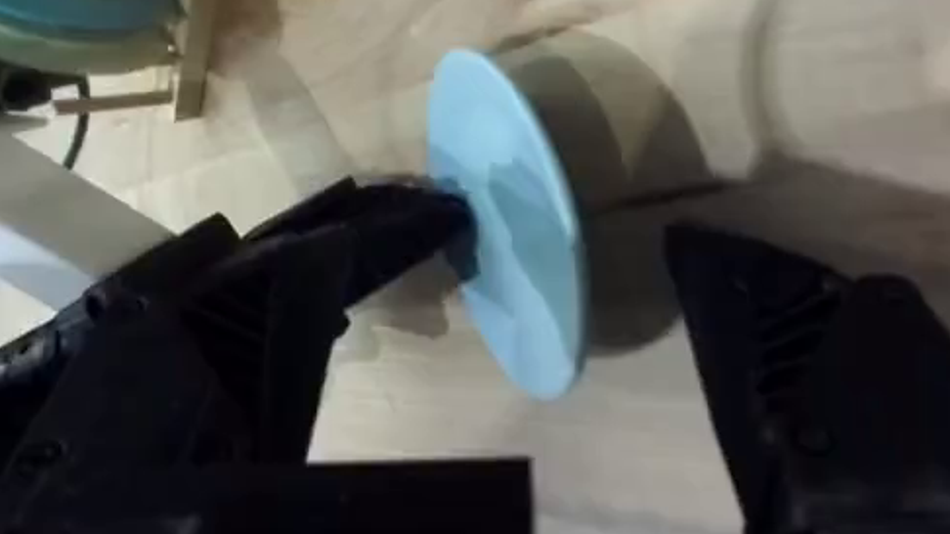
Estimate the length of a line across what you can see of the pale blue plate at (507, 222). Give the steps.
Physical span ≈ 10.8 cm
Opposite edges: (463, 49), (561, 394)
Span in pixels = √((561 − 463)² + (394 − 49)²) = 359 px
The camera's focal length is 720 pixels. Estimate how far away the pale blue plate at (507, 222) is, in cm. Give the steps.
Depth = focal length × physical span ÷ span in pixels = 720 × 10.8 ÷ 359 = 21.7 cm
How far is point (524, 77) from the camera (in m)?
0.247
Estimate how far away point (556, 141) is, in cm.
24.4
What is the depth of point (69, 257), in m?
0.251
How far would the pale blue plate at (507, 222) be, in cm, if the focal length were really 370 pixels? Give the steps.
Depth = focal length × physical span ÷ span in pixels = 370 × 10.8 ÷ 359 = 11.1 cm
